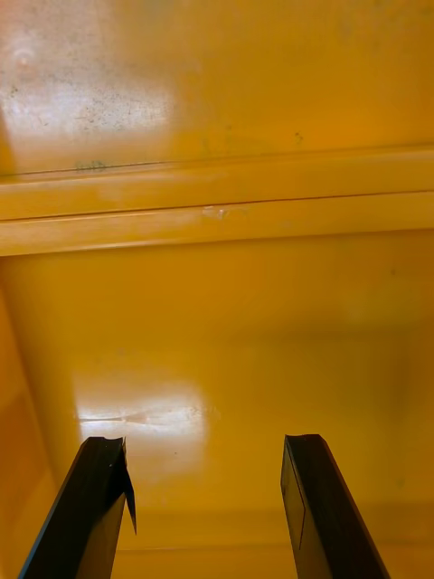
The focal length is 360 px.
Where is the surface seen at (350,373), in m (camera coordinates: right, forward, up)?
(0.096, 0.239, -0.063)

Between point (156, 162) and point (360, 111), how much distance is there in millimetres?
116

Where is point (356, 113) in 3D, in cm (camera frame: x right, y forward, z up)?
(8.1, 19.3, 9.1)

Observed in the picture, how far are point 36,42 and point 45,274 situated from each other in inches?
5.06

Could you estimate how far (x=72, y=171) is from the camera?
8.09 inches

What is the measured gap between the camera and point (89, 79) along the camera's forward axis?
0.19 m

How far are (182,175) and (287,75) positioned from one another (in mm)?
96

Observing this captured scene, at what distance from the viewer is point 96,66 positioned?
18.9 centimetres

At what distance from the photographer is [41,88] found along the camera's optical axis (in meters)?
0.19

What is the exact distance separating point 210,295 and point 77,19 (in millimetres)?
166

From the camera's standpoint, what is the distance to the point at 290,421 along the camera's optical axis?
0.826ft

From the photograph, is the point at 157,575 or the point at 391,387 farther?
the point at 157,575

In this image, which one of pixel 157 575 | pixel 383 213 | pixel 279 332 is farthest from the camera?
pixel 157 575

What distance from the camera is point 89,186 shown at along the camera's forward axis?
5.72 inches

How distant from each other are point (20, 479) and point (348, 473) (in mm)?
237

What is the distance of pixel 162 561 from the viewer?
291 millimetres

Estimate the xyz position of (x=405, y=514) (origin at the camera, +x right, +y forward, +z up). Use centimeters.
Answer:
(15.5, 27.6, -18.3)

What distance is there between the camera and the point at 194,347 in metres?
0.24

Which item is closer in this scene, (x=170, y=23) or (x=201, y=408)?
(x=170, y=23)

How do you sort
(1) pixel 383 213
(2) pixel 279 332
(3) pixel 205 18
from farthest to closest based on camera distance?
(2) pixel 279 332, (3) pixel 205 18, (1) pixel 383 213

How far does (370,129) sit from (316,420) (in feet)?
0.63

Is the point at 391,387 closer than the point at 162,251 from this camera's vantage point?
No

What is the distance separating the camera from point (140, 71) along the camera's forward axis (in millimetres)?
189
